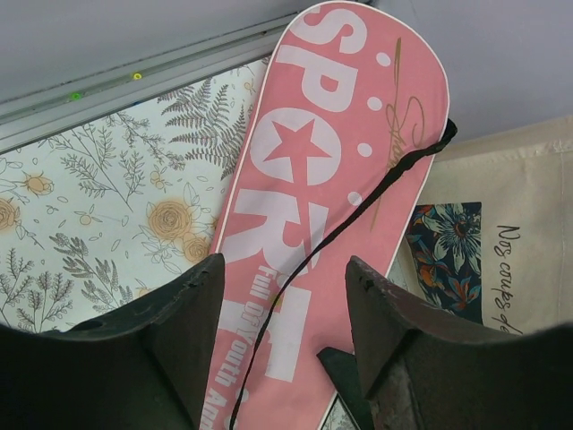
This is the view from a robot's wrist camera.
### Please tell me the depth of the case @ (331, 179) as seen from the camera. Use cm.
37.6 cm, roughly.

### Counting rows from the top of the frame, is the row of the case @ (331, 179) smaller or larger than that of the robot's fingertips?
The row number is smaller for the case @ (331, 179).

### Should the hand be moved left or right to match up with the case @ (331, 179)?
Right, as far as I can tell.

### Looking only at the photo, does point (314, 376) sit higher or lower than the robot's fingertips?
Point (314, 376) is lower in the photo.

